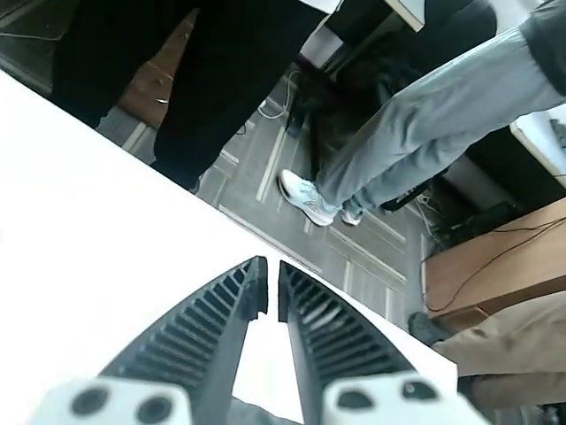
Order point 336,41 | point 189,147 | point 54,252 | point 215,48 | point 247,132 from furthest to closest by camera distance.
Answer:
point 336,41 → point 247,132 → point 189,147 → point 215,48 → point 54,252

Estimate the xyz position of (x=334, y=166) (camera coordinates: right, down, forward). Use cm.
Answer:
(16.9, -18.2, 154.6)

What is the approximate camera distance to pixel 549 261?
1.530 metres

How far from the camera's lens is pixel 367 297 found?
1.611 m

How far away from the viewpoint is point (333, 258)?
160.0 centimetres

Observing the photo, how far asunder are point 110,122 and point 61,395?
1.310 meters

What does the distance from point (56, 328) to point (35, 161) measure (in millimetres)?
145

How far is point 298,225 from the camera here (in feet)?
5.117

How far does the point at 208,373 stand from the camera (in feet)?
0.283

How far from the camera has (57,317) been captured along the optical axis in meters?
0.302

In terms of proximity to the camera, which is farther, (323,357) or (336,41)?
(336,41)

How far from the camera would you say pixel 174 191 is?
417 millimetres

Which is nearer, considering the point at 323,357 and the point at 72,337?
the point at 323,357

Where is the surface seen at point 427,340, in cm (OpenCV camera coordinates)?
(57.5, 53.8, 168.8)

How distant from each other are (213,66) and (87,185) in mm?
437

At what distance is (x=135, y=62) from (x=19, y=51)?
622 millimetres

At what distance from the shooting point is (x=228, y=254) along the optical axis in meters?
0.420

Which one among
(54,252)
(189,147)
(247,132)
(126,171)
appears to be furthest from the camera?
(247,132)

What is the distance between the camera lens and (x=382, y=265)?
1.771 metres

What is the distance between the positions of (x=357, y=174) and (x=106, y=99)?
0.894 meters

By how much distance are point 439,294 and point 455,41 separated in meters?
1.095

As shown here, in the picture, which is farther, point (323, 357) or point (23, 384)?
point (23, 384)

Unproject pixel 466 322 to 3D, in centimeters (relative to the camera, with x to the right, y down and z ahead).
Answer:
(76.4, 47.9, 174.8)
